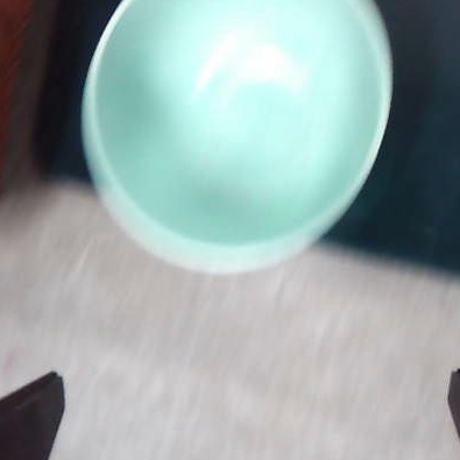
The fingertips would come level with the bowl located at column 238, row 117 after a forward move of 15.8cm.
